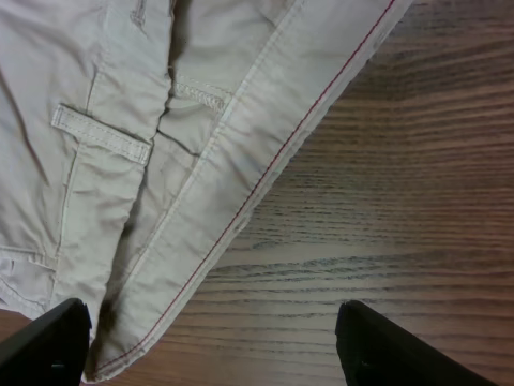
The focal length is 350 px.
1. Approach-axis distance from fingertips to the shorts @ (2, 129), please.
0.146 meters
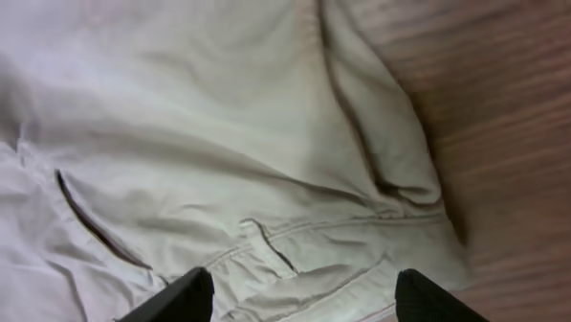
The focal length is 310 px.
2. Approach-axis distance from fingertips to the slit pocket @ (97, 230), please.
0.132 meters
